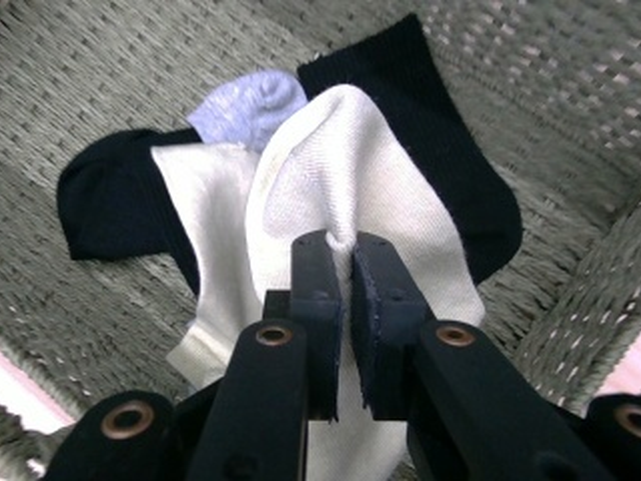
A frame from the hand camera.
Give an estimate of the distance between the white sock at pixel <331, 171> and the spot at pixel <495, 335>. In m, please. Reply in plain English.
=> ~0.164 metres
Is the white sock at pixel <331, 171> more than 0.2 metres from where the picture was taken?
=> No
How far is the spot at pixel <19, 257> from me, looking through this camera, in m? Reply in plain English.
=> I'd estimate 0.250 metres.
